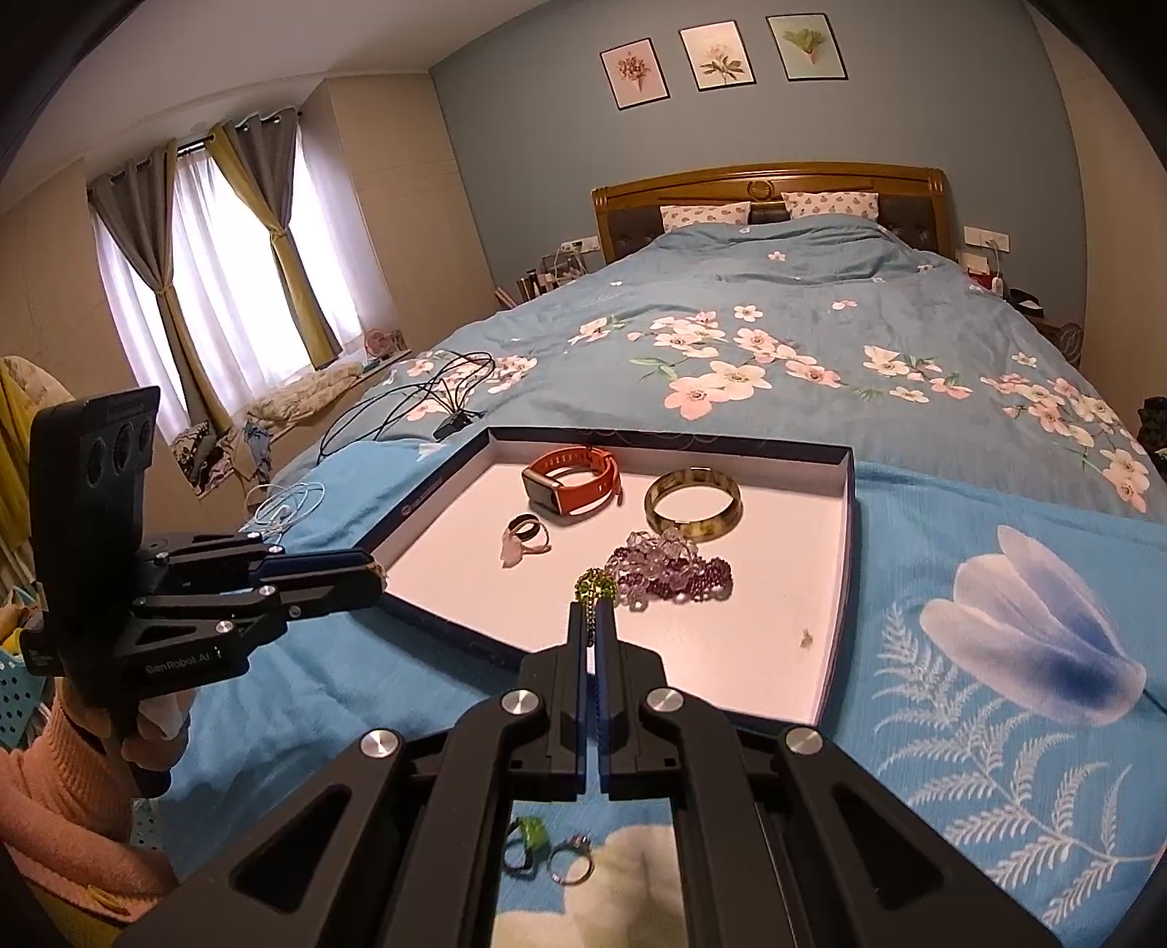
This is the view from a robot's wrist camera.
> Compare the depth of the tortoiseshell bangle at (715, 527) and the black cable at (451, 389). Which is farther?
black cable
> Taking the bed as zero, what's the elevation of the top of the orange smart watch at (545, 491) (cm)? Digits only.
2.4
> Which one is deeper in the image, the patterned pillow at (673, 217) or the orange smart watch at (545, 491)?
patterned pillow
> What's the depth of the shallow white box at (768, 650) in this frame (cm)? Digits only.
18.8
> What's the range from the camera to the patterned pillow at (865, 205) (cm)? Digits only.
126.8
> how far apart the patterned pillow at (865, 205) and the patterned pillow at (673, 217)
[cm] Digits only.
90.8
